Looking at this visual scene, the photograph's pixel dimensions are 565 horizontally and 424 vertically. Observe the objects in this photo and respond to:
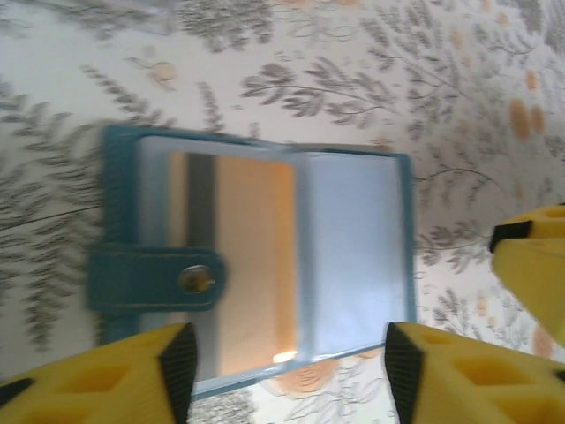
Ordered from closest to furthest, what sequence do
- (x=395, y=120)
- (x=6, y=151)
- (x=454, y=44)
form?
1. (x=6, y=151)
2. (x=395, y=120)
3. (x=454, y=44)

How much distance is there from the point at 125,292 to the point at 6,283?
0.04m

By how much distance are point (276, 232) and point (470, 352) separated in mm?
90

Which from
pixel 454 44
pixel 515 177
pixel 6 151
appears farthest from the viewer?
pixel 515 177

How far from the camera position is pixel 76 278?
0.380 ft

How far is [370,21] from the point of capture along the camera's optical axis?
0.21 metres

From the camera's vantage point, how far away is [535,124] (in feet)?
1.08

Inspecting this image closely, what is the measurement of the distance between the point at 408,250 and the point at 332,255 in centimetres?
5.5

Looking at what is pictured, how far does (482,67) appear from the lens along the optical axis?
28.1 cm

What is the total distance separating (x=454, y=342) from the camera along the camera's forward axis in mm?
75

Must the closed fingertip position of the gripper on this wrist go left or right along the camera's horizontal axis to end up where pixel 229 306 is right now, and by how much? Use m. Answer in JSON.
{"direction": "left", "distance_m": 0.024}

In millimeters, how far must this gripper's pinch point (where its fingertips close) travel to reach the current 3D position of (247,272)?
50

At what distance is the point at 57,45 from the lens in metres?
0.12

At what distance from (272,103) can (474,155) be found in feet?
0.59

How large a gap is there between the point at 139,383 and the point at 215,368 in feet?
0.25

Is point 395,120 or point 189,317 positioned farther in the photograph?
point 395,120

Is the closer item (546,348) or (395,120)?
(395,120)

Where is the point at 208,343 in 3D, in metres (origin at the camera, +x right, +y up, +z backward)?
(-0.029, -0.050, -0.130)

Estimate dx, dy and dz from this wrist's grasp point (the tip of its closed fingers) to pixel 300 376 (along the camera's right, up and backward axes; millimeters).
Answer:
(5, -43, -68)

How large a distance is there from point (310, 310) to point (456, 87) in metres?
0.21

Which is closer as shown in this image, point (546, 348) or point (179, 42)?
point (179, 42)

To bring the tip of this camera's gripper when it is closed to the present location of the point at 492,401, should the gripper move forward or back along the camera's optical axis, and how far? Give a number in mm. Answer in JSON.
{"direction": "back", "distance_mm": 39}

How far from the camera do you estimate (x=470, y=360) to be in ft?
0.23

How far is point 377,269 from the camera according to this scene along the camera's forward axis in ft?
0.58

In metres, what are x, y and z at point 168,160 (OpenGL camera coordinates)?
(-0.044, 0.019, -0.128)

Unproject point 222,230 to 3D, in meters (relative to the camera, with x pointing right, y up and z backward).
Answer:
(-0.025, -0.007, -0.135)

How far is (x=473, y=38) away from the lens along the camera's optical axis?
27.7cm
